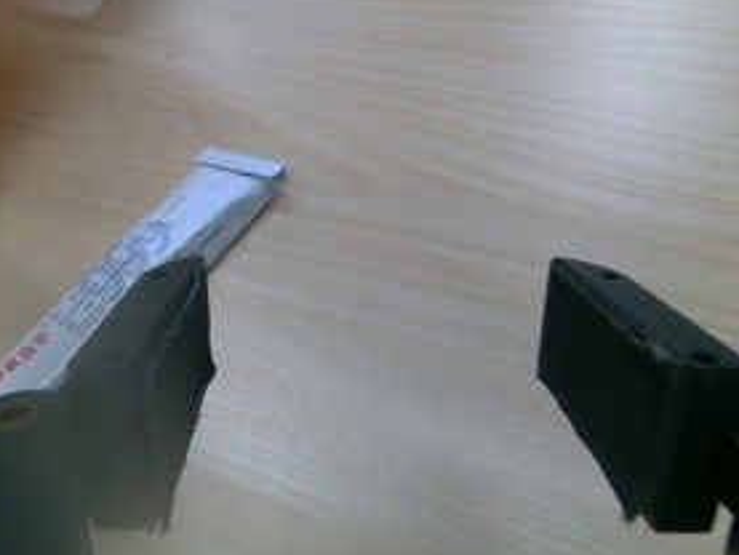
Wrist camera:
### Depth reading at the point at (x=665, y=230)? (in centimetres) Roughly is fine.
20

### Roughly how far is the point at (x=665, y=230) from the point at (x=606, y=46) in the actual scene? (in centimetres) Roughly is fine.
10

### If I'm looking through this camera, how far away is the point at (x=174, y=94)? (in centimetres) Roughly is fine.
23

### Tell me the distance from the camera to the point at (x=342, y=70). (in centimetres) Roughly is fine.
24

